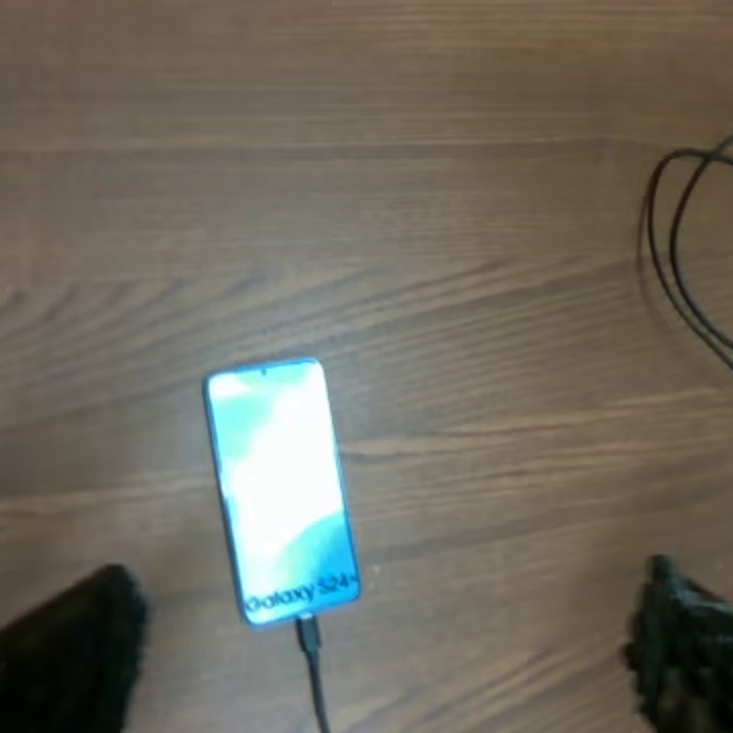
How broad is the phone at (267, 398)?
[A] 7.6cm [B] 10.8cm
A
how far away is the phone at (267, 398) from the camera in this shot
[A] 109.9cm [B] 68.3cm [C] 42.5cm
C
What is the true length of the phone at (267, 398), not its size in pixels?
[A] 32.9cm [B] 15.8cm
B
